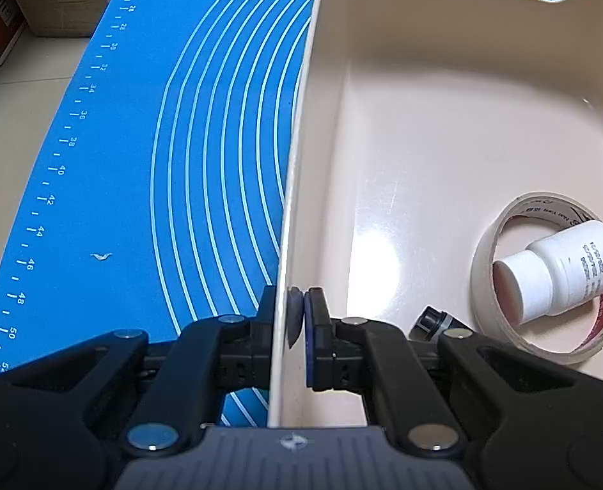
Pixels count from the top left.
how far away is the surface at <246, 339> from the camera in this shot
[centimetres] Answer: Around 10.0 centimetres.
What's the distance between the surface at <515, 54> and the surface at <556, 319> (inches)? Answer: Estimated: 6.3 inches.
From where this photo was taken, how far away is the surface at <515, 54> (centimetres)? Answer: Somewhere near 25.5 centimetres.
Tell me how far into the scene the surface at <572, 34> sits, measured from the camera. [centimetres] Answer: The depth is 23.4 centimetres.
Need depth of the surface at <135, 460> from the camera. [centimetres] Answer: It's roughly 5.8 centimetres from the lens.
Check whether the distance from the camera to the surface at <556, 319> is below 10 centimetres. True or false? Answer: false
